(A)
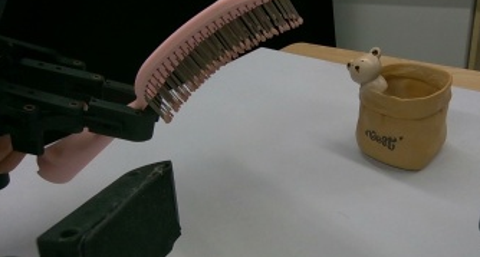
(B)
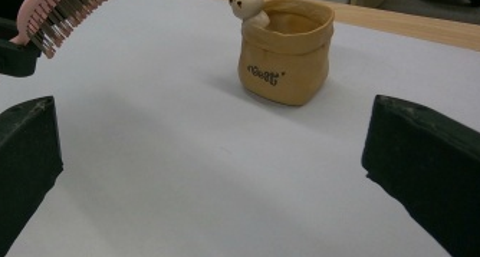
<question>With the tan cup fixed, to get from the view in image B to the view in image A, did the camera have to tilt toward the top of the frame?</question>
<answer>yes</answer>
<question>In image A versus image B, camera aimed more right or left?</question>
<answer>left</answer>
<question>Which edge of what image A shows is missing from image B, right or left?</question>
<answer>left</answer>
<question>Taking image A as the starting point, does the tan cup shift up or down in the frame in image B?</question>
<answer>up</answer>
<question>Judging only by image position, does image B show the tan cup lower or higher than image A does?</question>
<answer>higher</answer>
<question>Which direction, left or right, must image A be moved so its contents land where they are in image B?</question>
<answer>left</answer>
